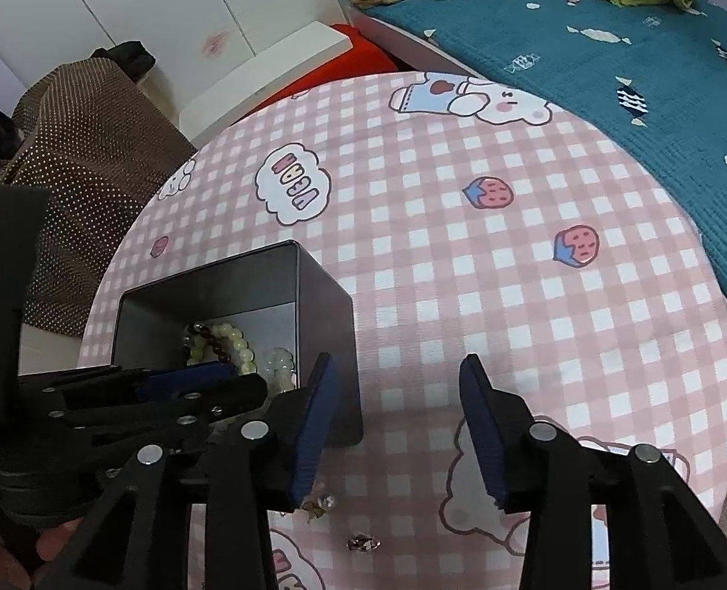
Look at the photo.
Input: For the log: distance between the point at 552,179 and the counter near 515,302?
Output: 9.0 cm
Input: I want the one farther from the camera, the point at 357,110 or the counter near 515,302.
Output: the point at 357,110
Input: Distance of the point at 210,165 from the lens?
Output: 33.3 cm
